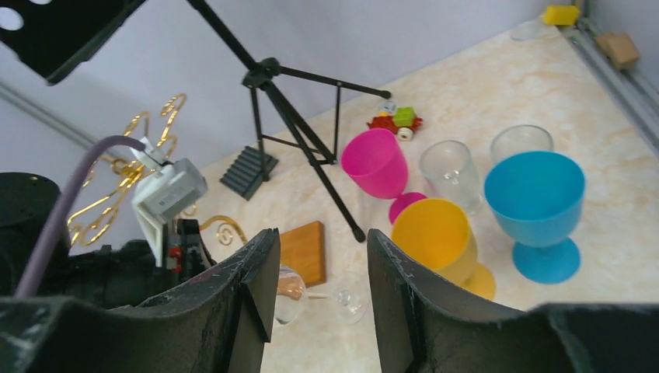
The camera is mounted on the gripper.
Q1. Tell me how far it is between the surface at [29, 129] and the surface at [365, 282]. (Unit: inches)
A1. 36.4 in

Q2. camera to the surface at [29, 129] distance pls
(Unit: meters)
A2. 0.841 m

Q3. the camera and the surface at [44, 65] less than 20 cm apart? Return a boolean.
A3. False

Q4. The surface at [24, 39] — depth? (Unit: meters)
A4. 0.373 m

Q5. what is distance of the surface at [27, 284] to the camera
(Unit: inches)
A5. 7.6 in

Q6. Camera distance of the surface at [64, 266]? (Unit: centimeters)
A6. 22.6 cm

